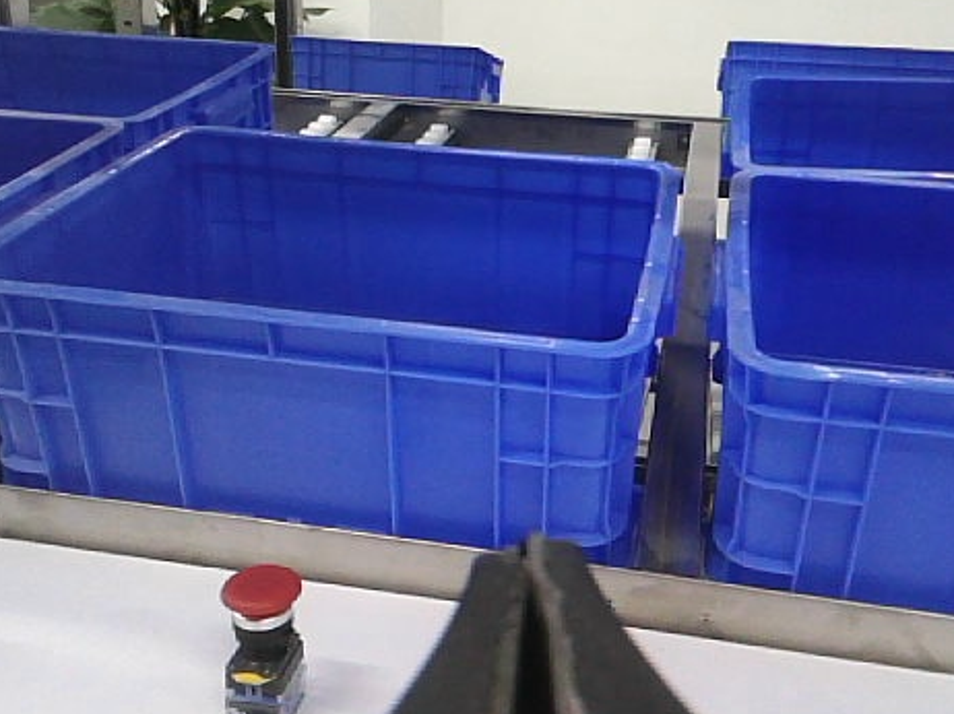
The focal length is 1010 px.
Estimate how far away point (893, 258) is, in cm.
79.1
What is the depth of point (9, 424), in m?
0.651
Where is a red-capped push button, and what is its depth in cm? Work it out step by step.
Location: (263, 648)
Endpoints: (233, 650), (301, 648)
Size in the image = sqrt((301 - 233)^2 + (650 - 648)^2) = 68 px
Physical size: about 3.3 cm
Depth = focal length * physical size / size in the image = 1010 * 3.3 / 68 = 49.0 cm
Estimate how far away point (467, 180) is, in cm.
83.0
